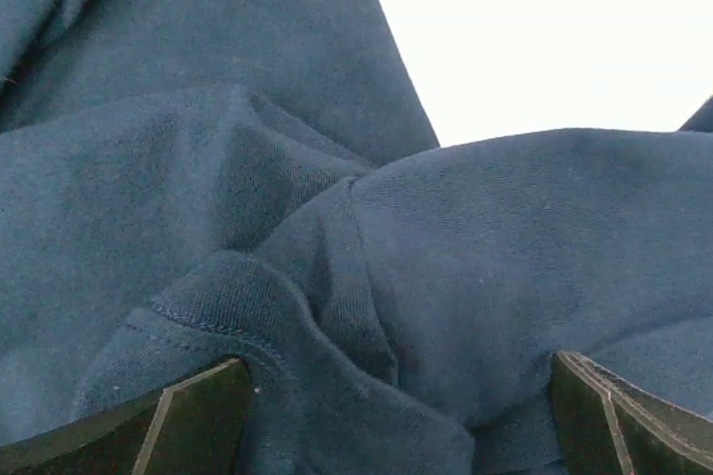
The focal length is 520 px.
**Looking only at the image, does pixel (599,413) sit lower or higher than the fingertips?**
Lower.

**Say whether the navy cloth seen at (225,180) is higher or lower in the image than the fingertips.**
Higher.

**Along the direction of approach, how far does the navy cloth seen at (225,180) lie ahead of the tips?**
2.7 centimetres.

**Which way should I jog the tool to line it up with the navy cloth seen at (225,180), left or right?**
Left.

